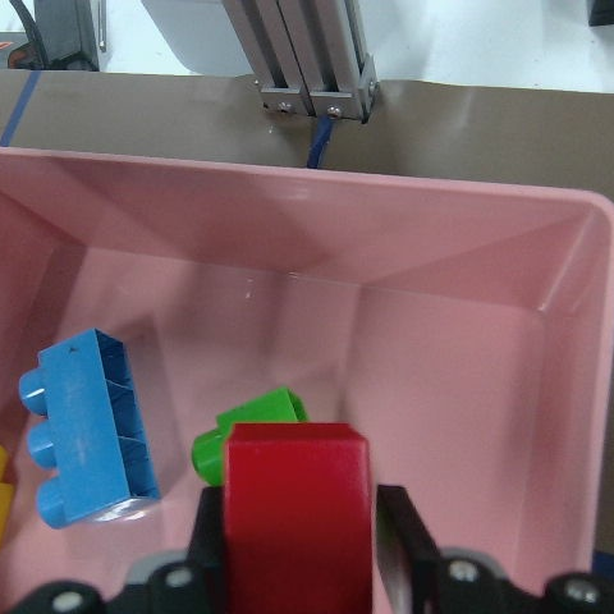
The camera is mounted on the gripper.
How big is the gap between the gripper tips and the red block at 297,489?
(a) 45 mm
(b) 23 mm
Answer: (a)
